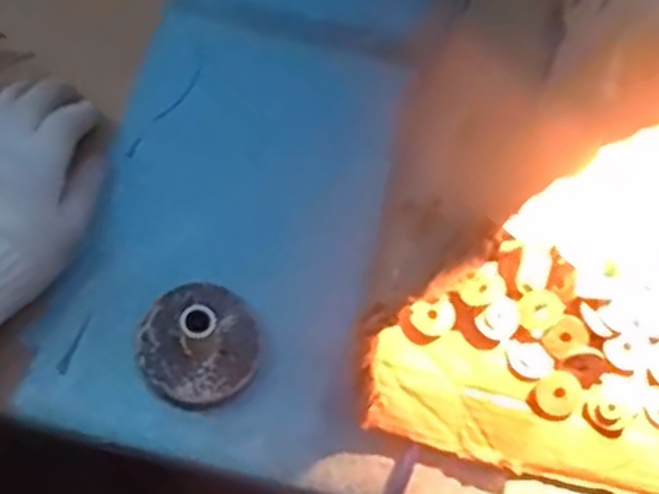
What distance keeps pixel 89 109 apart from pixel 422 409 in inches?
11.92

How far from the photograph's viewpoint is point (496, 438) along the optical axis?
527mm

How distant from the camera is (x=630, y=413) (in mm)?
533

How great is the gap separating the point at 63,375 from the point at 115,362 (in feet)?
0.110

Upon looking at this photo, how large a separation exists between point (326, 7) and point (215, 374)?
32.1 cm

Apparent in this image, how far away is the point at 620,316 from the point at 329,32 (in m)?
0.311

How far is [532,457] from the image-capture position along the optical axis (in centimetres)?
52.5

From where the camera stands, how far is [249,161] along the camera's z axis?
0.625 meters

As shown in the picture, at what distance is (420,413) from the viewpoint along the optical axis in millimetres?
526

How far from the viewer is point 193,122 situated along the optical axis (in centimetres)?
61.6

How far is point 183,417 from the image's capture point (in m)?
0.526

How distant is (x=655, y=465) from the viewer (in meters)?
0.528

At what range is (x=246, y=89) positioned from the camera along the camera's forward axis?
25.11 inches

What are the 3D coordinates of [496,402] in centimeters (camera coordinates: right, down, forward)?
(10.3, 9.7, 53.3)

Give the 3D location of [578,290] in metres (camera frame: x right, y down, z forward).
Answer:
(0.157, 0.028, 0.547)

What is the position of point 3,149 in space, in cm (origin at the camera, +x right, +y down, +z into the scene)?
(-20.8, -6.2, 52.7)
